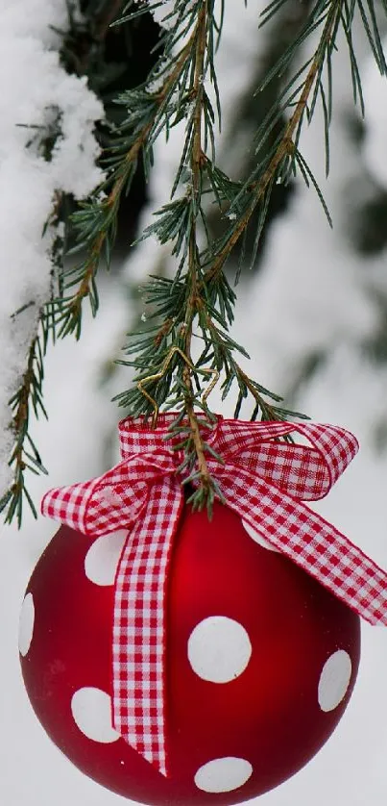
- the ribbon tail @ (145,625) depth value: 309 millimetres
- the ornament hanger loop @ (162,373) depth value: 323 millimetres
- pixel (322,537) depth value: 325 millimetres
- pixel (72,157) depth value: 361 millimetres
- pixel (8,430) depth value: 366 millimetres
